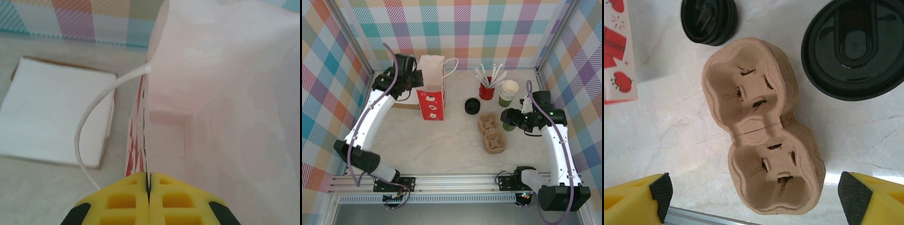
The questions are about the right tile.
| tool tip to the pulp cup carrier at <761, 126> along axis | 11.5 centimetres |
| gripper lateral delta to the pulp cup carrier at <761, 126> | 0.9 centimetres right |
